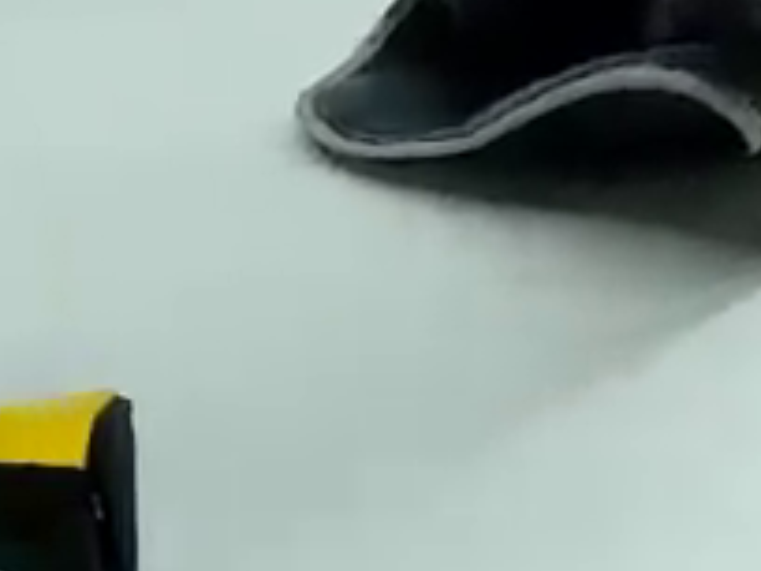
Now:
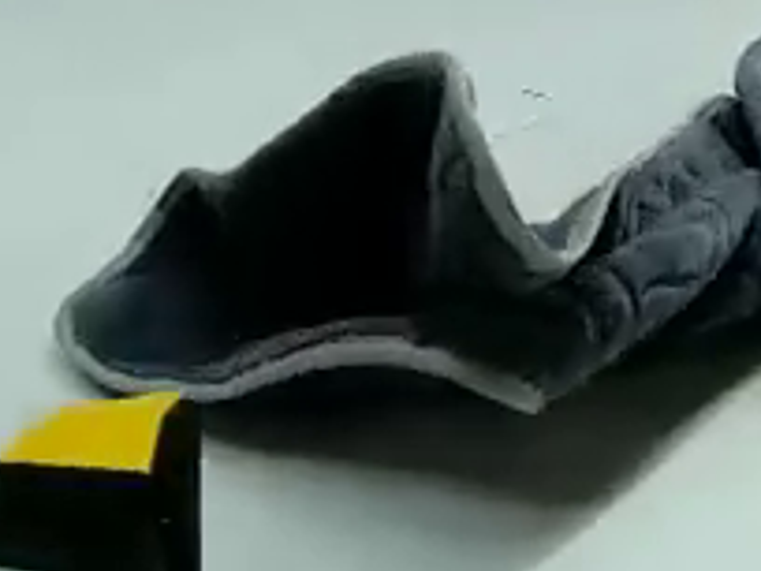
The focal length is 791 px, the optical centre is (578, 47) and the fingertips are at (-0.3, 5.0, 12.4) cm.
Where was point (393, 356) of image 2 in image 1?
[641, 80]
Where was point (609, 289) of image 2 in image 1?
out of view
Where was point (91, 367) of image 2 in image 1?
[331, 141]
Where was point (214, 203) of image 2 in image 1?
out of view
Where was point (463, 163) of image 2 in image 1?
out of view
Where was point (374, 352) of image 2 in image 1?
[623, 80]
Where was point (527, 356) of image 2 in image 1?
[755, 84]
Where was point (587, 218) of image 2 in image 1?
out of view
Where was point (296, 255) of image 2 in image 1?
[534, 24]
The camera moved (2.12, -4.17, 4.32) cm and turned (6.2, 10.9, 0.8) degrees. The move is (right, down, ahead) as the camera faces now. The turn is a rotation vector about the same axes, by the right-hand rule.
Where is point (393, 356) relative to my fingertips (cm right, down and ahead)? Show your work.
In image 1: (641, 80)
Lens distortion: too large to triangulate
Depth by eye ~ 18.1 cm
Right of the camera ~ -4.6 cm
Down from the camera ~ 7.6 cm
Offset = (right, down, depth) - fingertips = (-4.6, 7.6, 18.1) - (-0.3, 5.0, 12.4) = (-4.3, 2.6, 5.7) cm
Between the fingers? no
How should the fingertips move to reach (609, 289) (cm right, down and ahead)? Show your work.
In image 1: out of view, so can't triangulate
Depth by eye ~ 20.1 cm
Right of the camera ~ 0.8 cm
Down from the camera ~ 6.3 cm
Offset = (right, down, depth) - fingertips = (0.8, 6.3, 20.1) - (-0.3, 5.0, 12.4) = (1.1, 1.3, 7.7) cm
Between the fingers? no
